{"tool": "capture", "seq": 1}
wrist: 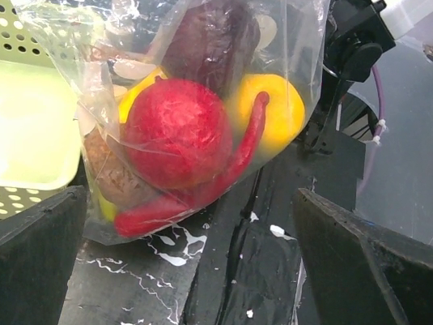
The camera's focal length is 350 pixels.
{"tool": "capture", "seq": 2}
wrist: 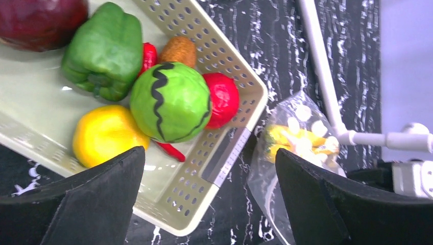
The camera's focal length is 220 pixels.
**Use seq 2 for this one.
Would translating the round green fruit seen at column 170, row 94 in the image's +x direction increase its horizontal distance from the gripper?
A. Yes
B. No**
B

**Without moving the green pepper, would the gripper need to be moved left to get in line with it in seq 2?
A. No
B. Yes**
B

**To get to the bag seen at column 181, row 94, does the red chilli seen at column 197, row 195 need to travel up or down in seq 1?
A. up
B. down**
A

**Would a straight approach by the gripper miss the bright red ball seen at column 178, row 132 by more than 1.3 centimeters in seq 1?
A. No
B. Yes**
B

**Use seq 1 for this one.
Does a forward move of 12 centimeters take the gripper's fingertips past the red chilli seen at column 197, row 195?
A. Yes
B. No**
A

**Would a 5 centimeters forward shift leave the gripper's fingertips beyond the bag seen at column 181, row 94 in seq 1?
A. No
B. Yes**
A

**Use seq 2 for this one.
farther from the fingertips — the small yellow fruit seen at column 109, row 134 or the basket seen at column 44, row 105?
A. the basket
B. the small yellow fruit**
A

